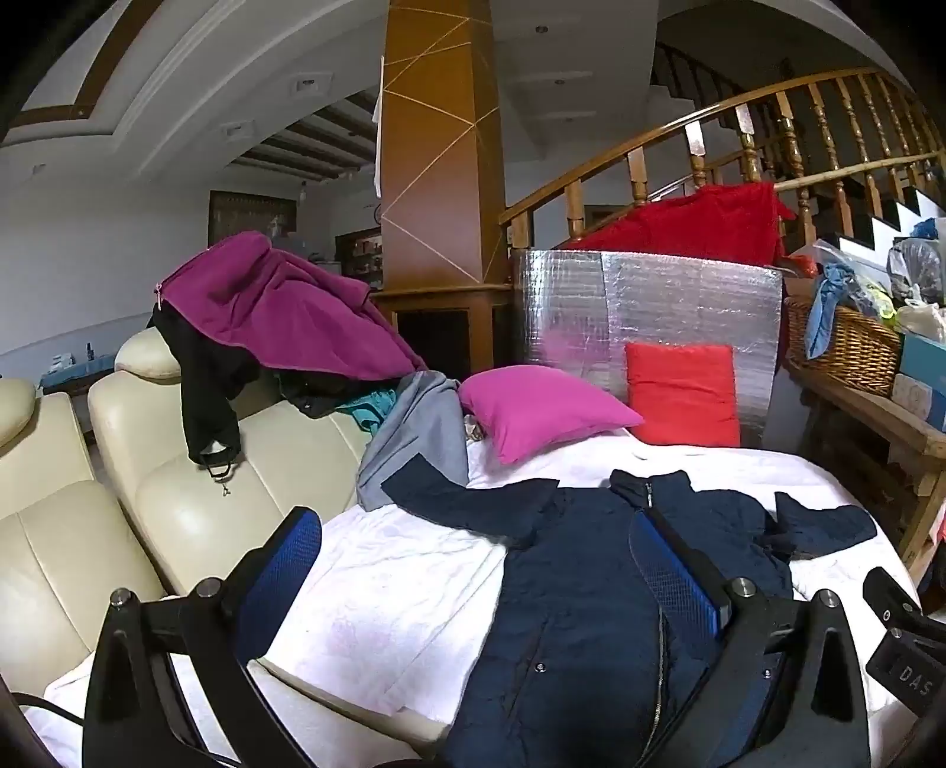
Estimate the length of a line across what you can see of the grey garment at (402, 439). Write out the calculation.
Actual span ≈ 24.2 cm
Endpoints: (368, 445), (464, 429)
Apparent span = sqrt((464 - 368)^2 + (445 - 429)^2) = 97 px
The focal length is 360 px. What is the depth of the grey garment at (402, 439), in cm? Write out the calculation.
Distance = focal length * actual span / apparent span = 360 * 24.2 / 97 = 89.8 cm
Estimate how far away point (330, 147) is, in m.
3.231
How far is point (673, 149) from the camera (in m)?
3.106
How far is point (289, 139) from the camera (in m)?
2.721
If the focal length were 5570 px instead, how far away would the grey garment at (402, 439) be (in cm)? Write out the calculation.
Distance = focal length * actual span / apparent span = 5570 * 24.2 / 97 = 1389.6 cm
